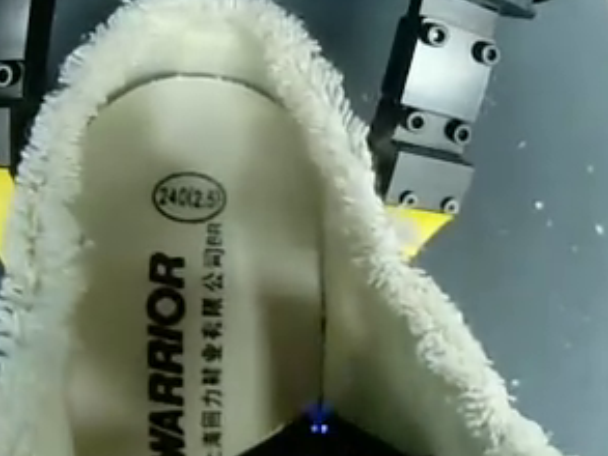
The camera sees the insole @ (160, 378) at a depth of 9.4 cm.
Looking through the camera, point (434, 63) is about 9.0 cm away.
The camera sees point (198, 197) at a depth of 10.0 cm.
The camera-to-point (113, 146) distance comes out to 9.5 cm.
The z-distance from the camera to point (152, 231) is 9.7 cm.
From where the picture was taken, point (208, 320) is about 10.0 cm away.
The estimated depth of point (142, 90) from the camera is 9.6 cm.
